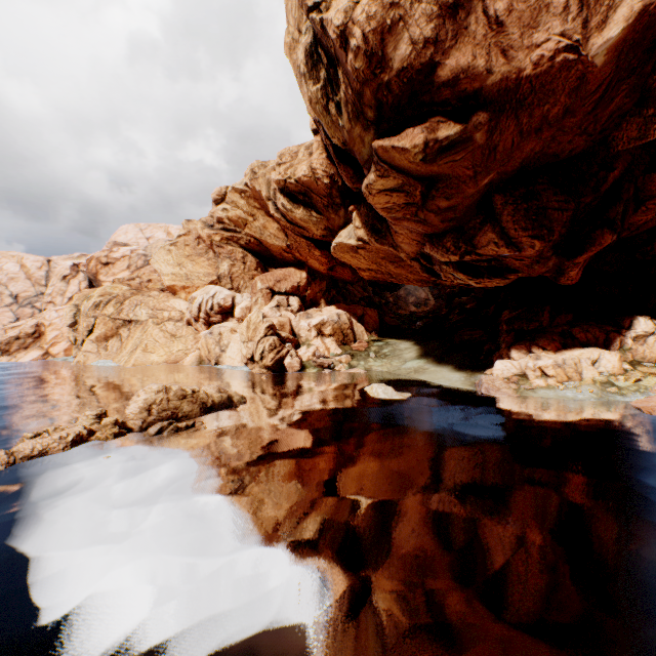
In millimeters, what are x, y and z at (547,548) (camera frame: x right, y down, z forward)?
(6583, 6613, 9820)

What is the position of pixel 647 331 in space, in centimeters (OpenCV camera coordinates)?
(2981, 33, 3062)

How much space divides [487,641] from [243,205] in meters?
60.6

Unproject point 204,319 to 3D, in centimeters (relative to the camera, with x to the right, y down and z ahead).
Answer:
(-2218, -156, 5891)

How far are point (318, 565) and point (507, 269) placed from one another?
31.6 m

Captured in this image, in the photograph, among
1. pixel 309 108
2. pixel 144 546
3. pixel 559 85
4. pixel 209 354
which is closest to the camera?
pixel 144 546

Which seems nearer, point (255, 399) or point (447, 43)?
point (447, 43)

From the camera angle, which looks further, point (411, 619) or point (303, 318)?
point (303, 318)

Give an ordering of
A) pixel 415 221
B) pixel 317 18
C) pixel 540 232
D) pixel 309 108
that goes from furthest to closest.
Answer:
pixel 309 108, pixel 415 221, pixel 540 232, pixel 317 18

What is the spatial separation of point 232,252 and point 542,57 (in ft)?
174

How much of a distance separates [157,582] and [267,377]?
31.3 metres

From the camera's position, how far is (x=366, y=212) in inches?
1549

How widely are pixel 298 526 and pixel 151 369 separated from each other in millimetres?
45831

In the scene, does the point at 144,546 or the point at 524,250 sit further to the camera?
the point at 524,250

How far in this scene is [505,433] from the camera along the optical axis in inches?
768

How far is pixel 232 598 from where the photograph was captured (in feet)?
27.3

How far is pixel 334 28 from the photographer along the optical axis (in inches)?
795

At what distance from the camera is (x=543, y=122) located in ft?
67.1

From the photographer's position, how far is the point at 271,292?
5381 cm

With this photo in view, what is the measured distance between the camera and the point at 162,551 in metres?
10.0

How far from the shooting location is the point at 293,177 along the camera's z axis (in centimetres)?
4269

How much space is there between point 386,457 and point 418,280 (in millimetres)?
32745

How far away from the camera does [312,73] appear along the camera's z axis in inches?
982
